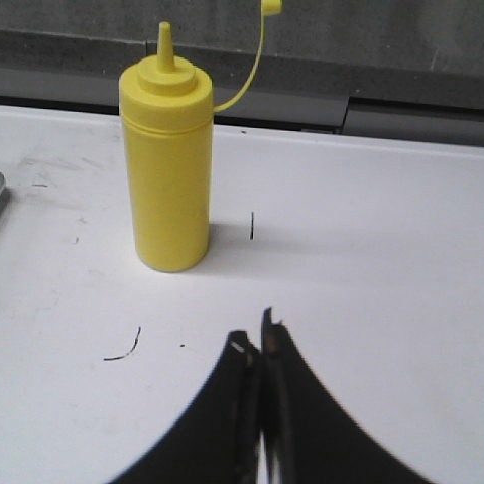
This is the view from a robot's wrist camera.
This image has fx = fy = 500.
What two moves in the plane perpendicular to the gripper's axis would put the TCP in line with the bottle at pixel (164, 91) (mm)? 58 millimetres to the left, then 43 millimetres up
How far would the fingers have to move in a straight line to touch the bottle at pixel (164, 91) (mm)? approximately 236 millimetres
